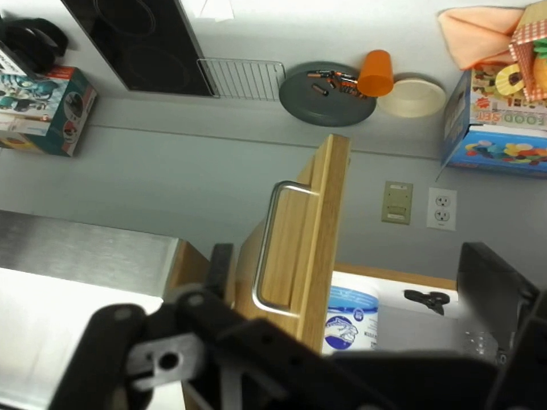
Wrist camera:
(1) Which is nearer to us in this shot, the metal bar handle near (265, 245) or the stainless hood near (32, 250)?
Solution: the metal bar handle
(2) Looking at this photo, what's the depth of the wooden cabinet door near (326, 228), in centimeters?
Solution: 30.8cm
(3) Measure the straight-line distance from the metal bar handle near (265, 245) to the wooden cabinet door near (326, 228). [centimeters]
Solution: 5.3cm
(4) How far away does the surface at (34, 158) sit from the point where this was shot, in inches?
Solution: 52.5in
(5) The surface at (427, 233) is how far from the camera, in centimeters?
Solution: 107.8cm
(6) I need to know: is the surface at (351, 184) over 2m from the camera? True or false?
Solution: false
